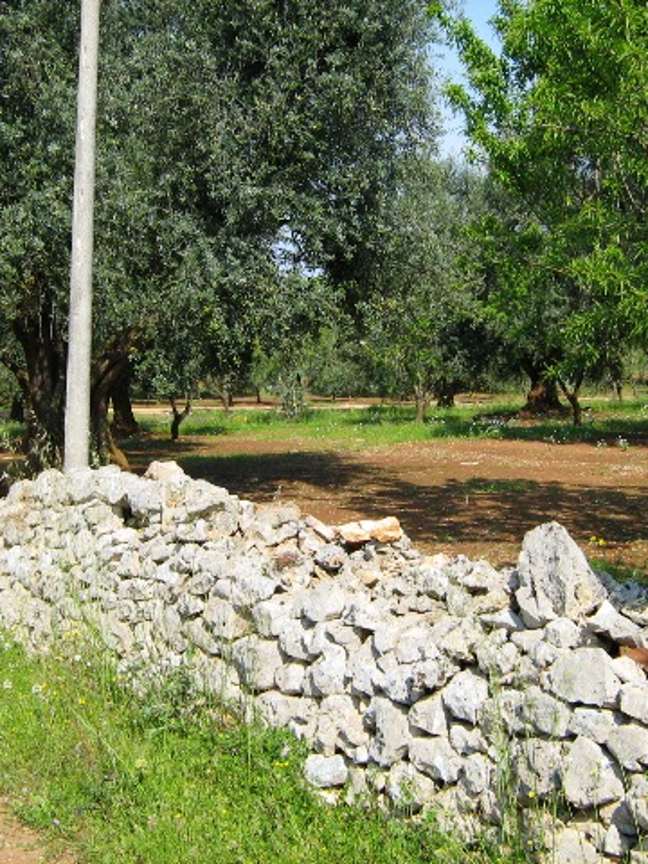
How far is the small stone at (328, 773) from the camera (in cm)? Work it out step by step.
Opposite edges: (303, 771), (348, 771)
True size ≈ 21.7 cm
Size in the image = 348 − 303 = 45 px
Focal length ≈ 1020 px
Depth = focal length × true size ÷ size in the image = 1020 × 21.7 ÷ 45 = 491.9 cm
